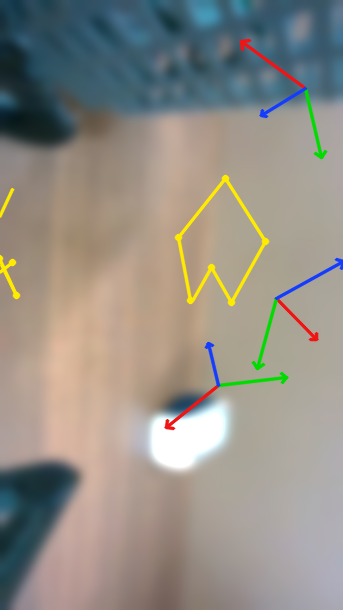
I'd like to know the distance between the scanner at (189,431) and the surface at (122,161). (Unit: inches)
15.4
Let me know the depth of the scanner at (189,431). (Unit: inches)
18.7
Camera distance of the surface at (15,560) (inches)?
2.5
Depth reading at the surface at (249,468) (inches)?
23.9
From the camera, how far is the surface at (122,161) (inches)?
14.6
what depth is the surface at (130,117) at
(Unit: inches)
14.7
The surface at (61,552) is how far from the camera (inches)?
13.8
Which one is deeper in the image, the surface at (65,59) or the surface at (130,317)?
surface at (130,317)
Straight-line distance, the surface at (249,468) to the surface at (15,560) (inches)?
25.0
